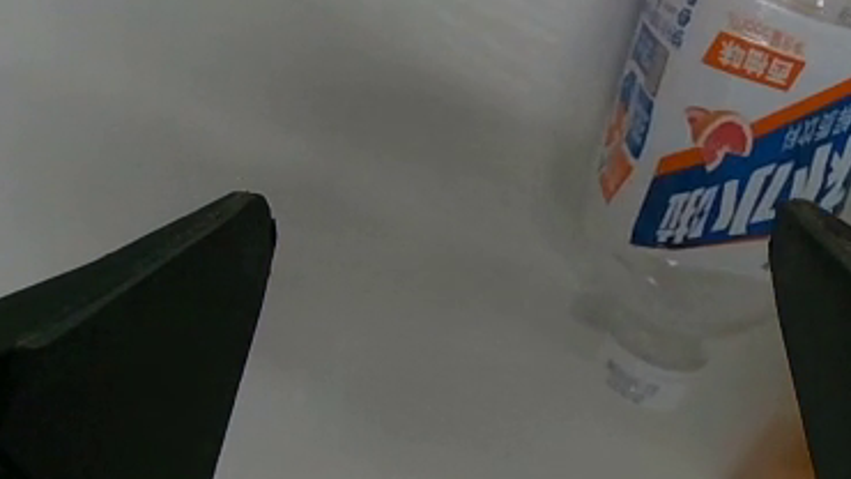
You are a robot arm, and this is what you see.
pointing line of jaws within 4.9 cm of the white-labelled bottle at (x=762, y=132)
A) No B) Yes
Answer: A) No
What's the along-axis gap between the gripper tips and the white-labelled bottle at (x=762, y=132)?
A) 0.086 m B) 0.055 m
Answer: B) 0.055 m
